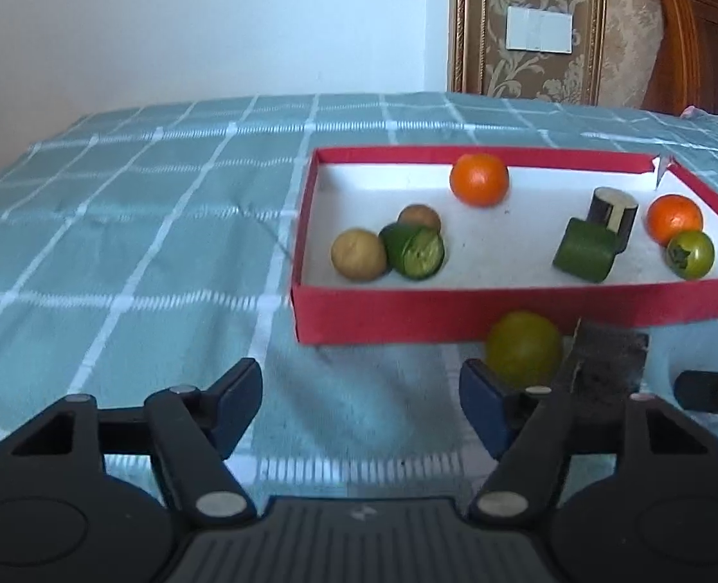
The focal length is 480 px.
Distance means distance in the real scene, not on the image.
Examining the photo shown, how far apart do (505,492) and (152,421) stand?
6.5cm

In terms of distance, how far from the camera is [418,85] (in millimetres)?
907

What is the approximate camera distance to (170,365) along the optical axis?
0.695ft

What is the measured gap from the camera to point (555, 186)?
36.5 centimetres

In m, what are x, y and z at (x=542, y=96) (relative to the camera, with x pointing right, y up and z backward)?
(0.392, 0.410, -0.908)

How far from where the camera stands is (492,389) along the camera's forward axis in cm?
11.2

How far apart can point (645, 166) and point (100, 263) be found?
1.453 feet

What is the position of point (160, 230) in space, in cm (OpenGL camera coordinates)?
(-14.1, 4.1, -31.7)

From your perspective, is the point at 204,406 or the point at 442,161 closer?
the point at 204,406

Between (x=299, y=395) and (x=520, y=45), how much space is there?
2.935 ft

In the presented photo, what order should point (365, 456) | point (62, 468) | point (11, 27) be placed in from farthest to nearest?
point (11, 27) → point (365, 456) → point (62, 468)

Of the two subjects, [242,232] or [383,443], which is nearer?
[383,443]

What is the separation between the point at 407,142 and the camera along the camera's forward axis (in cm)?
46.7

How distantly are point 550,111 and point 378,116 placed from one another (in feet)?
0.834

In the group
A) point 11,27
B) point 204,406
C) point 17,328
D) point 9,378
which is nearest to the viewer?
point 204,406

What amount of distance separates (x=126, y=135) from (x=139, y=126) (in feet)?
0.134

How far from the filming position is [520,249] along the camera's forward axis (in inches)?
11.49

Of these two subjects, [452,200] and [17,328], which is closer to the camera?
[17,328]

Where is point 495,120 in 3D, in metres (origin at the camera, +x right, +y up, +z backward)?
(0.169, 0.209, -0.547)

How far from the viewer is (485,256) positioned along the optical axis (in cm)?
28.6

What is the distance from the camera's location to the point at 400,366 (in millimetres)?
215

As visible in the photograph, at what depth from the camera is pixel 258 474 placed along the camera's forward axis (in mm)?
166

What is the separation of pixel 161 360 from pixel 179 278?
0.231 ft
